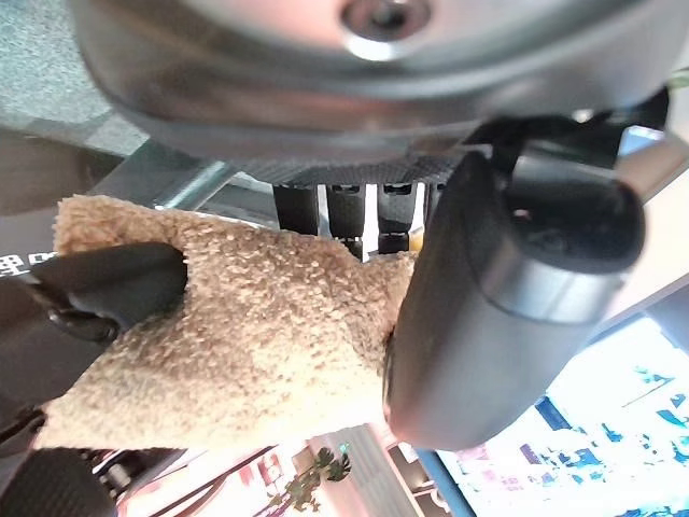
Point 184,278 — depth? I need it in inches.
3.8 inches
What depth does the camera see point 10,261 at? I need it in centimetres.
29.2 centimetres
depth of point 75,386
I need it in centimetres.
9.3 centimetres
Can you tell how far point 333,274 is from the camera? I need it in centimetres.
10.3 centimetres
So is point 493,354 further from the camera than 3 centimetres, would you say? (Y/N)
Y
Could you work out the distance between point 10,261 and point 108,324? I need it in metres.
0.332 metres
